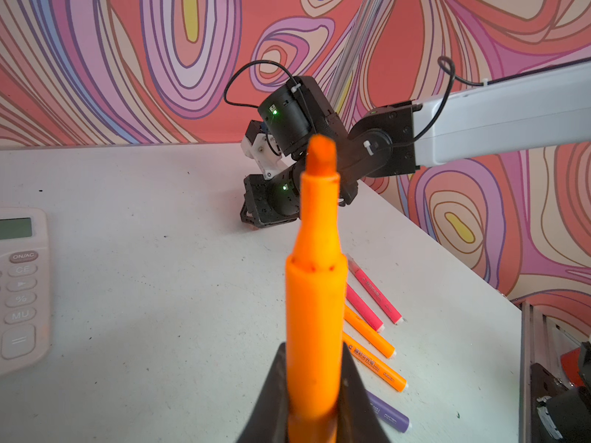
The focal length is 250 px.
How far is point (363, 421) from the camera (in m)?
0.061
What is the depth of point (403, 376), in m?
0.328
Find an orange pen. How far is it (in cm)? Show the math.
Pixel: (316, 266)
Opposite edges: (286, 288), (345, 289)
Span in pixels = sqrt((345 - 286)^2 + (289 - 288)^2) = 59 px
Real span: about 1.4 cm
Depth = focal length * real span / span in pixels = 250 * 1.4 / 59 = 5.9 cm
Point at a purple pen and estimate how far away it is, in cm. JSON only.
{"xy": [385, 411], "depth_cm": 27.7}
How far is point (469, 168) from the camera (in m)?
0.616
